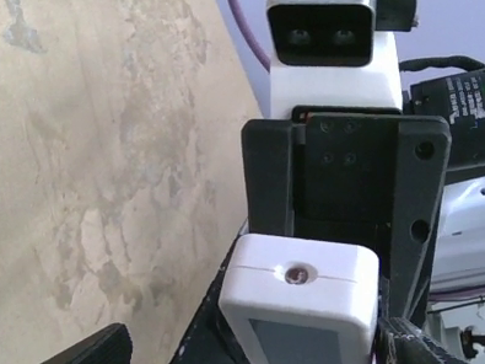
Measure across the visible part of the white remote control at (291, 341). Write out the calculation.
Physical size ≈ 3.5 cm
Edge pixels: (237, 338), (371, 347)
Size in the image = √((371 - 237)² + (347 - 338)²) = 134 px
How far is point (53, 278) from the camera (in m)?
0.32
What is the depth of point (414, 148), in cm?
21.5
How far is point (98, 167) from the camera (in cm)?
38.2
